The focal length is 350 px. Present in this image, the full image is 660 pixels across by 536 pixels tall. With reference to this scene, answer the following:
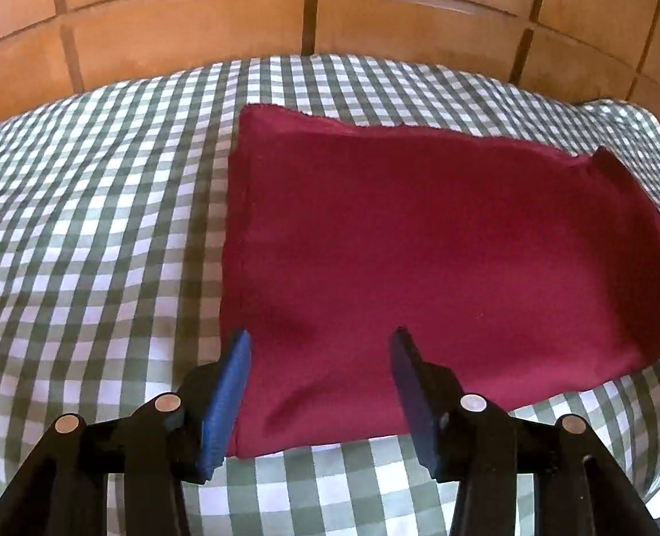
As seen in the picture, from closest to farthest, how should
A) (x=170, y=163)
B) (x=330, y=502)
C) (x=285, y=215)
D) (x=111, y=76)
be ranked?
1. (x=330, y=502)
2. (x=285, y=215)
3. (x=170, y=163)
4. (x=111, y=76)

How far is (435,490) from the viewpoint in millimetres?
147

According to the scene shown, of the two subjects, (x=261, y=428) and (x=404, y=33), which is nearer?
(x=261, y=428)

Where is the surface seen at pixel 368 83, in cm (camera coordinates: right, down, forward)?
(5.0, -23.1, 40.2)

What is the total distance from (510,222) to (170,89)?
41.4cm

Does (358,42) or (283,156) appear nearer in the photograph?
(283,156)

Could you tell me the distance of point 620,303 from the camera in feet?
0.687

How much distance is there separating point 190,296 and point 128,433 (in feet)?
0.504

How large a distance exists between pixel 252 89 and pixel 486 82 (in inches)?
13.50

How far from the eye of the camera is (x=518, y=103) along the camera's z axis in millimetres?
431

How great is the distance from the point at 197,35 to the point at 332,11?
0.613ft

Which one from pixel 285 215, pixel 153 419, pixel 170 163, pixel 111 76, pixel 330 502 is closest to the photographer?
pixel 153 419

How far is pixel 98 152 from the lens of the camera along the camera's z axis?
0.995 feet

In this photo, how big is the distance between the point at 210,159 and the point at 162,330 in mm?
169

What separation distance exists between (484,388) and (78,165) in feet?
1.310

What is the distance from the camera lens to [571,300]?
8.07 inches

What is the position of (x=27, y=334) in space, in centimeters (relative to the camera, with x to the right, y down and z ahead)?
(-20.8, 4.8, 17.6)

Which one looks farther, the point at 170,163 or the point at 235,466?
the point at 170,163

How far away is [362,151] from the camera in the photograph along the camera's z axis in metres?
0.253

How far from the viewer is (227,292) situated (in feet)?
0.609

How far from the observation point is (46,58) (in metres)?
0.323

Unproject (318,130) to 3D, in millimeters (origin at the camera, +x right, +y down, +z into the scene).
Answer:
(-9, -109, 267)

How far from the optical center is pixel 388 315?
0.600ft
